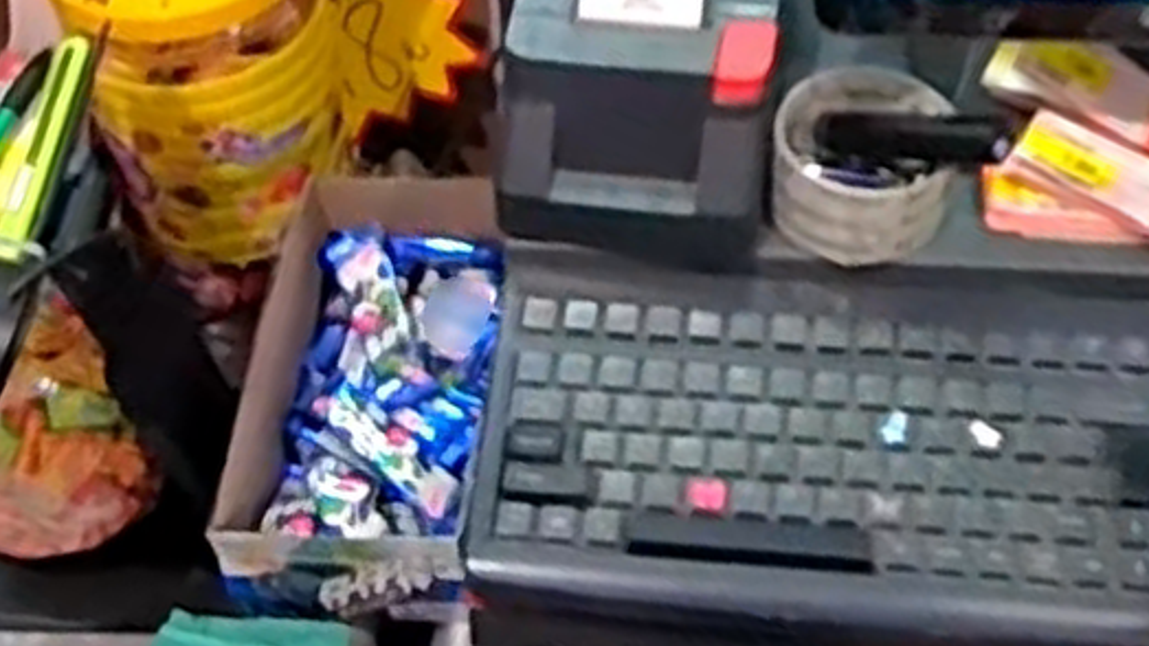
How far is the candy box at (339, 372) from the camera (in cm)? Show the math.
Edge pixels: (390, 176), (333, 618)
True span ≈ 23.7 cm
Span in pixels = √((390 − 333)² + (618 − 176)²) = 446 px
Focal length ≈ 1510 px
Depth = focal length × true span / span in pixels = 1510 × 23.7 / 446 = 80.2 cm
